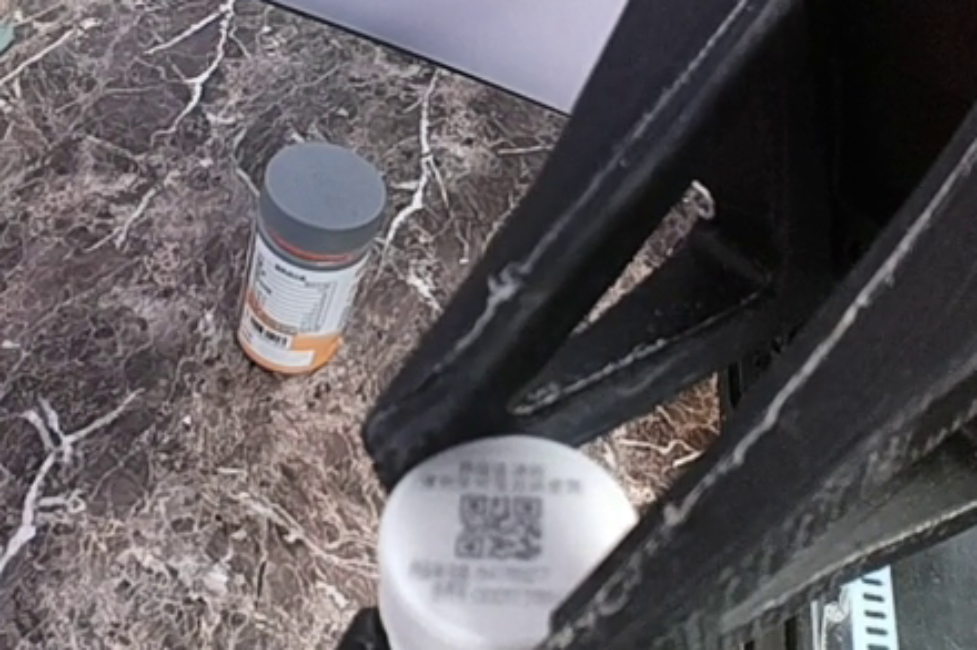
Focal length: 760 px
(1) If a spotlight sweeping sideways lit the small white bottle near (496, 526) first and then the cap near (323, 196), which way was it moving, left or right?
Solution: left
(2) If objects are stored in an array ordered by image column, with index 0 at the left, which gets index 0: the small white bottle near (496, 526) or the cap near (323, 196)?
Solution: the cap
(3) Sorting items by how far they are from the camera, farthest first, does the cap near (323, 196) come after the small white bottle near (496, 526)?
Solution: no
